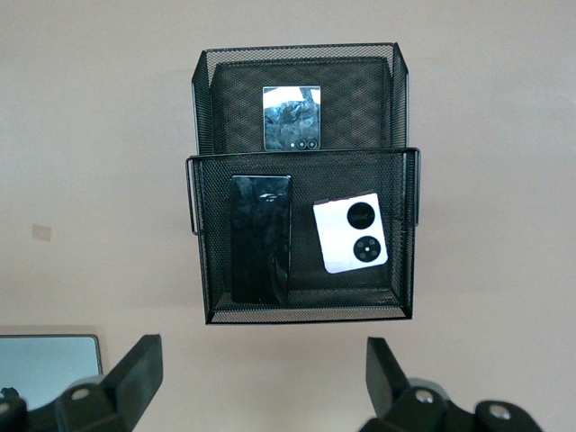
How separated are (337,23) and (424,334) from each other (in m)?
0.502

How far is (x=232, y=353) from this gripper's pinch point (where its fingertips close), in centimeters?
46.2

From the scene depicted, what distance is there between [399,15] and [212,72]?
27.7cm

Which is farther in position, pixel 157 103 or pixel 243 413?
pixel 243 413

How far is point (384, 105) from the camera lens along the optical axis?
507mm

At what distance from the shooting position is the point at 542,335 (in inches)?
22.49

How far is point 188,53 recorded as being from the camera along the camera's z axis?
50.5 cm

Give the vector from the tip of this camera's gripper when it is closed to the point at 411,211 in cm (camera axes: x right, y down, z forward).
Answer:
(14.9, -6.6, 23.2)

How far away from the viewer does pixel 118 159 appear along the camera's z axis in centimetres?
53.2

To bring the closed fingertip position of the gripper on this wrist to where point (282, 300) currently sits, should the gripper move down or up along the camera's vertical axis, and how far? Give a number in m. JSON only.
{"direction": "down", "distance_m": 0.040}

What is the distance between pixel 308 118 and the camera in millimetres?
511

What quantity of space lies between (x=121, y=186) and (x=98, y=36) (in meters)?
0.220

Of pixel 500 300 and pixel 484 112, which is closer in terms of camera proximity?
pixel 484 112

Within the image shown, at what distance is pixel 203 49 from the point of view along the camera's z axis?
50.4 cm

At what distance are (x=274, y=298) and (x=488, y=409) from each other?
0.335m

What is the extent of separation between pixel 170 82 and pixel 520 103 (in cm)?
51.9

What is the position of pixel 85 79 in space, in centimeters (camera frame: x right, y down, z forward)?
(-30.4, -20.5, 51.3)

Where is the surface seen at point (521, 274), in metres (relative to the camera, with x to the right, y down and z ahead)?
(0.371, 0.091, 0.554)

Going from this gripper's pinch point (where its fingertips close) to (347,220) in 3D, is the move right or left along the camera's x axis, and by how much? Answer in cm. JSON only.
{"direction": "right", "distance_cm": 7.7}

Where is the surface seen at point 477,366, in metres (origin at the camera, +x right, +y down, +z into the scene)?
(0.316, 0.252, 0.583)

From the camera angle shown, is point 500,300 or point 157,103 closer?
point 157,103

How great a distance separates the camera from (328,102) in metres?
0.512

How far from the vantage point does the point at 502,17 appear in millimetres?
491

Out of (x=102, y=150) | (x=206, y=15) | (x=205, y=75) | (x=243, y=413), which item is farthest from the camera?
(x=243, y=413)

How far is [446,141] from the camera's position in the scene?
52.1 centimetres

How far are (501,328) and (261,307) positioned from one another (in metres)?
0.414

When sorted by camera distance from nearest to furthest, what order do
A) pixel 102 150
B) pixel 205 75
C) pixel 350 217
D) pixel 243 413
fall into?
1. pixel 350 217
2. pixel 205 75
3. pixel 102 150
4. pixel 243 413
